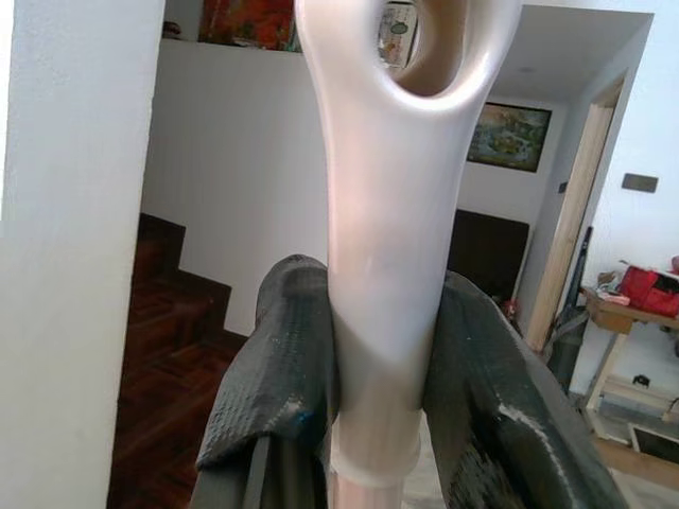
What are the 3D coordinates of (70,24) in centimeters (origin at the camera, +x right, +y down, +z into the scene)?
(-24.7, -20.9, 39.0)

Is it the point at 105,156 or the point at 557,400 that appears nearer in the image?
the point at 557,400

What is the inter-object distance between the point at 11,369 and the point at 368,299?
50.1cm

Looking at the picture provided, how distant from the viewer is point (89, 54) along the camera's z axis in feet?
1.354

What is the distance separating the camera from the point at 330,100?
0.202 ft

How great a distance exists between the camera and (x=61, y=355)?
475mm

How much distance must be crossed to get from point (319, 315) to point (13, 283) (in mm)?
460

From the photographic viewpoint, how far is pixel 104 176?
0.471m

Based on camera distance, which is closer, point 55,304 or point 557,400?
point 557,400

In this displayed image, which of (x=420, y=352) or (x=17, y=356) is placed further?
(x=17, y=356)

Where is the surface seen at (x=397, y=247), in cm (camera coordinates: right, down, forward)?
(0.8, -0.1, 6.6)

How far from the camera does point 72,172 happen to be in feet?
1.438

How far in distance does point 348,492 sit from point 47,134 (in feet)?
1.468

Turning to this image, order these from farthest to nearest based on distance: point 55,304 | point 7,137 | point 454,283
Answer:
point 55,304 > point 7,137 > point 454,283

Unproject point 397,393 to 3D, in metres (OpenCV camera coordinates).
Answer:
(0.010, 0.026, 0.081)

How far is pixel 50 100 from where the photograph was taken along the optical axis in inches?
15.66

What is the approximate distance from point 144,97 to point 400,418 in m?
0.503

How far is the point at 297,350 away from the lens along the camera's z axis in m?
0.062

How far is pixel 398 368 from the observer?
0.077 m

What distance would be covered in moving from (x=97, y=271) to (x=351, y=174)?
517mm

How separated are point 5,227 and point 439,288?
1.490ft

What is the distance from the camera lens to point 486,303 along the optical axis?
77mm

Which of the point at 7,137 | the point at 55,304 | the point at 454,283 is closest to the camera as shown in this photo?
the point at 454,283
